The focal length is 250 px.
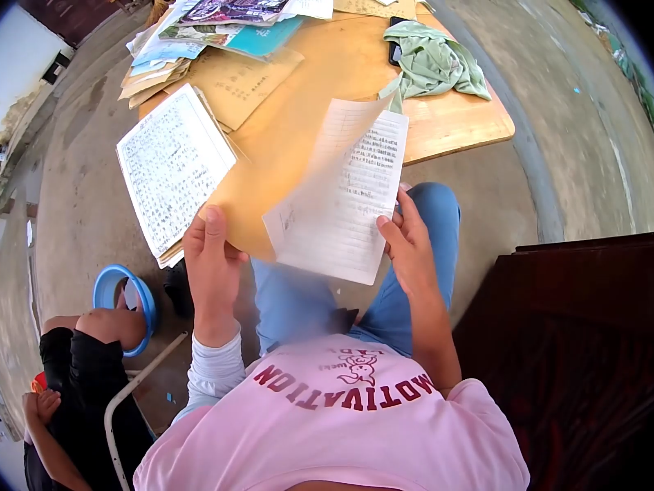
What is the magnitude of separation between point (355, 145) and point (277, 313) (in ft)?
1.077

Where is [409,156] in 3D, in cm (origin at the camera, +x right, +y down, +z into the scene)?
(12.0, -12.7, 33.2)

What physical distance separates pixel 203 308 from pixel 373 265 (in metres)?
0.218

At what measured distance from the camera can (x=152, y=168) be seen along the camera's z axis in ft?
1.051

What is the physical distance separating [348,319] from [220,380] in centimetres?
32.6

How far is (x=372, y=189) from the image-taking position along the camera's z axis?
12.76 inches

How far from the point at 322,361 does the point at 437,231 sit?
0.880 ft

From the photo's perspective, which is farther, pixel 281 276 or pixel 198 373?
pixel 281 276

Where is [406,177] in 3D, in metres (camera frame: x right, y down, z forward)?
(0.310, -0.258, 0.906)

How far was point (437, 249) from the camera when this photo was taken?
38.3 centimetres

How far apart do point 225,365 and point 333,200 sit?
259mm

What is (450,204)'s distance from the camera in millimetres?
394

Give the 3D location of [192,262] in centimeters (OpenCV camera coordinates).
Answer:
(-13.3, 1.7, 22.3)

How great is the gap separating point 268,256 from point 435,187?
0.311 meters

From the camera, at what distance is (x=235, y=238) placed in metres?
0.237

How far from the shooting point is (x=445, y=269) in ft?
1.297

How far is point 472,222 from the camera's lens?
84.3cm

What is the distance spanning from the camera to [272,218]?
8.16 inches

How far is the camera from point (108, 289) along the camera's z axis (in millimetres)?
745
